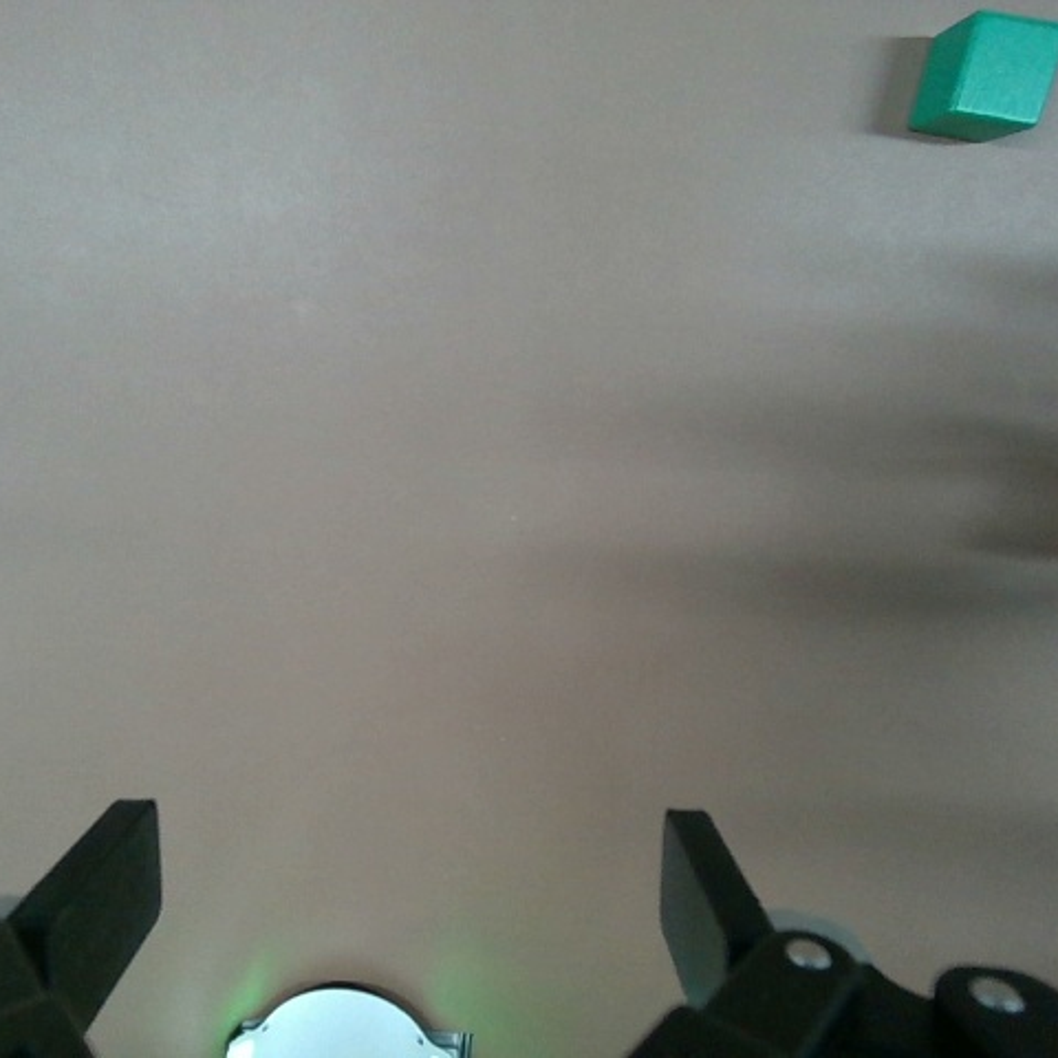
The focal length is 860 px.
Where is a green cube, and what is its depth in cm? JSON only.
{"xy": [986, 73], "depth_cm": 44.5}
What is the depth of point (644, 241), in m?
0.522
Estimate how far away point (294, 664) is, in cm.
60.7
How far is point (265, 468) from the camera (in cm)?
57.0
